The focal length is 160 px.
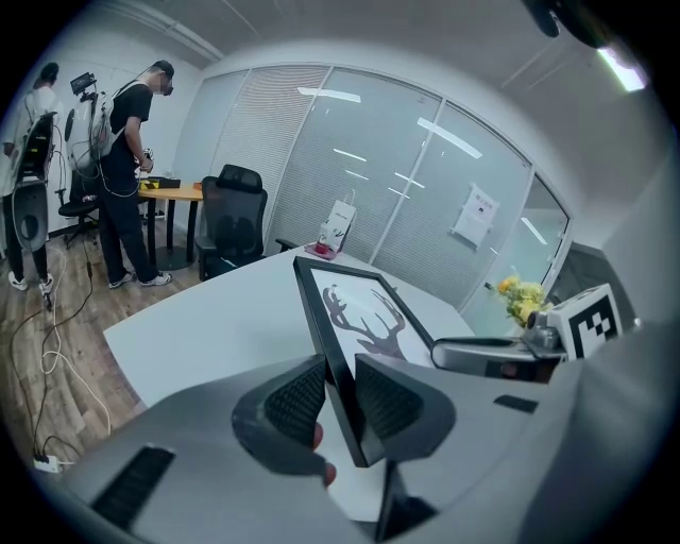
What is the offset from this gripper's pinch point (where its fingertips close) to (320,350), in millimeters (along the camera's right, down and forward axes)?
(-22, 5, 5)

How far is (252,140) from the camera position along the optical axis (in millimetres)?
1289

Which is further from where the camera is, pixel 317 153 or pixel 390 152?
pixel 317 153

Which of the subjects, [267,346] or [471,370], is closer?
[471,370]

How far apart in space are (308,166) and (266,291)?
1.37 metres

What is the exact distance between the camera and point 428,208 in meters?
1.17

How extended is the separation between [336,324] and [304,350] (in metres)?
0.18

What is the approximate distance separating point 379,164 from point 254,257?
1300 mm

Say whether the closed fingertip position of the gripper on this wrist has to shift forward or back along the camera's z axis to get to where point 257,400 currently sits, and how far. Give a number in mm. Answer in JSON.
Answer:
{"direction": "back", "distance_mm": 55}

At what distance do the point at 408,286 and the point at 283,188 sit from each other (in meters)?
1.40

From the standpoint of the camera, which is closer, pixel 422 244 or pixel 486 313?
pixel 422 244

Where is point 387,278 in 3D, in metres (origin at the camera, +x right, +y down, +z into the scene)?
(0.260, 0.028, 0.843)

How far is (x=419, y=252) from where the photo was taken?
1285 mm

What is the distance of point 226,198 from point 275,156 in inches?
28.79

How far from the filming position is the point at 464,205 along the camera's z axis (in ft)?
3.54

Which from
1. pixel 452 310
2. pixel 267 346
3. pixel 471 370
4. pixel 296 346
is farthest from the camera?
pixel 452 310

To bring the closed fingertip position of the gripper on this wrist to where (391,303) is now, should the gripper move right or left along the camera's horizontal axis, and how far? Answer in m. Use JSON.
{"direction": "right", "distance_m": 0.058}

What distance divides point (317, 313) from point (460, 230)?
4.983ft

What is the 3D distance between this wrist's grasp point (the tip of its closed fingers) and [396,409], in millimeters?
54

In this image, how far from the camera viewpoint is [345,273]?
19.5 cm

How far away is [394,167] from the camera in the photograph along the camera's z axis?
1128 mm

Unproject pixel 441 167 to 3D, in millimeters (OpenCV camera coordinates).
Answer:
(839, -876, 1036)

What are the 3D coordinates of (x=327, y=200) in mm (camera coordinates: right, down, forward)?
(-101, -653, 1339)

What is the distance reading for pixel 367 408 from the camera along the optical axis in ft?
0.27

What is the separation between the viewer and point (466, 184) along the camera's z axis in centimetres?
102.2

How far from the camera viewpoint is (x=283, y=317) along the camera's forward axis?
1.059 ft

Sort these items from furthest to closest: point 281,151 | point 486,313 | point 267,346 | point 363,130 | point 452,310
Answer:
1. point 486,313
2. point 281,151
3. point 363,130
4. point 452,310
5. point 267,346
